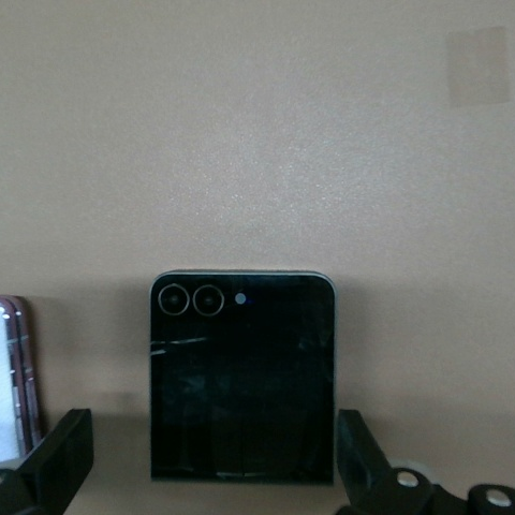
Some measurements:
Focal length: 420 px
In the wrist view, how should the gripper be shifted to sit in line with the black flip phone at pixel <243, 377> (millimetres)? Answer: right by 11 mm, then up by 19 mm
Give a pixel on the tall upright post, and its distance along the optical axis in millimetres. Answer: This image doesn't seem to have a tall upright post in it.
